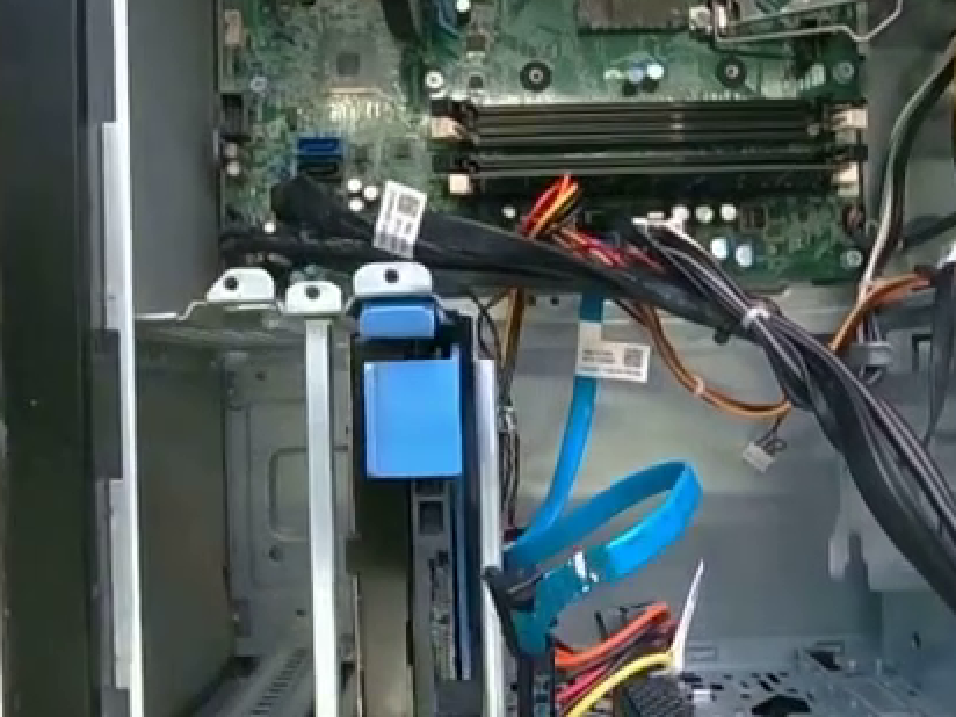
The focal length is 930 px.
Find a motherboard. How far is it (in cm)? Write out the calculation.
Pixel: (486, 1)
Edges: (221, 42), (862, 42)
Size in the image = 862 − 221 = 641 px
Actual size ≈ 24.3 cm
Depth = focal length × actual size / size in the image = 930 × 24.3 / 641 = 35.3 cm
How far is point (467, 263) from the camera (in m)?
0.278
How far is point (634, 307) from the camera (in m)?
0.309
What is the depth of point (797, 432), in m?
0.363
